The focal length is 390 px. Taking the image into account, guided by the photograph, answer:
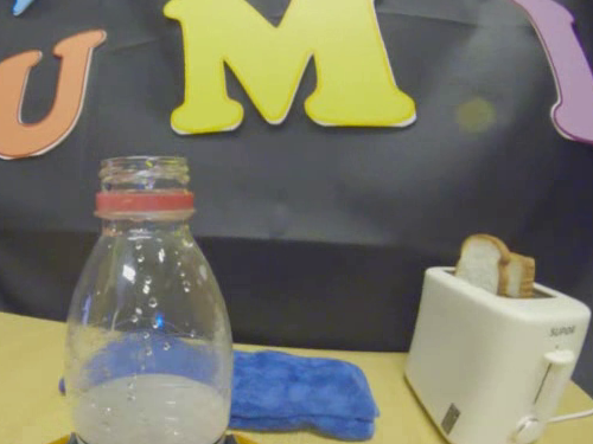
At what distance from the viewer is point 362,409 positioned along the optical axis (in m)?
0.360

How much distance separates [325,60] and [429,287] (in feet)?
1.220

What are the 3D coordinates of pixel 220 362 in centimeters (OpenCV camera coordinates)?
(-2.1, 4.7, 10.4)

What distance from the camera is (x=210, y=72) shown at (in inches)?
21.86

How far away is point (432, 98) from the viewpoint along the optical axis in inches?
19.40

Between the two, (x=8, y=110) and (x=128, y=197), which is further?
(x=8, y=110)

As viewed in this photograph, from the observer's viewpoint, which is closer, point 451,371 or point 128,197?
point 128,197

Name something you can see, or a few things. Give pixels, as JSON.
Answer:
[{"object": "clear plastic water bottle", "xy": [147, 360]}]

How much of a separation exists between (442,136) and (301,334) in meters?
0.380

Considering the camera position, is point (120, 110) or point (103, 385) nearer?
point (103, 385)

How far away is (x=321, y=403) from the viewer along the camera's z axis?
1.200 feet

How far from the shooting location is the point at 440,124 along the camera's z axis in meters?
0.490

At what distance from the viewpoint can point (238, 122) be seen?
54.5 centimetres

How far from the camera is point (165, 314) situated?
0.093 m

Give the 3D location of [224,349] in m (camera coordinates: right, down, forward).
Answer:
(-0.020, 0.044, 0.108)

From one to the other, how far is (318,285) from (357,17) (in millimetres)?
467

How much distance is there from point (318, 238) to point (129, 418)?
0.441m

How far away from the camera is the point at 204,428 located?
0.096m
